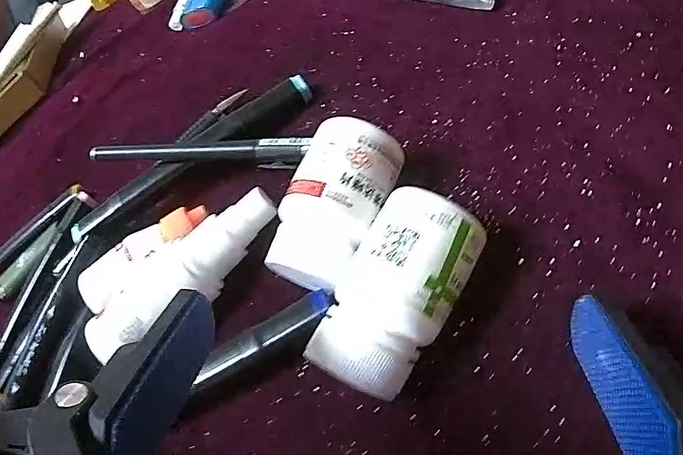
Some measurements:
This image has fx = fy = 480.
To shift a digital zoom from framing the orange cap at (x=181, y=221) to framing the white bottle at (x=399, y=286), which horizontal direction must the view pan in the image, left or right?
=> Right.
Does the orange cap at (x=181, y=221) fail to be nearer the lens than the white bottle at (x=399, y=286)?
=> Yes.
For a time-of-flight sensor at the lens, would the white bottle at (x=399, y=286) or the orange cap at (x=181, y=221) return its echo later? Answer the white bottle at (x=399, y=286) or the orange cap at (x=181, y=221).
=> The orange cap.
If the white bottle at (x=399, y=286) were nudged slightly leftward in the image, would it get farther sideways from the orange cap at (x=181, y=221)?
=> No.
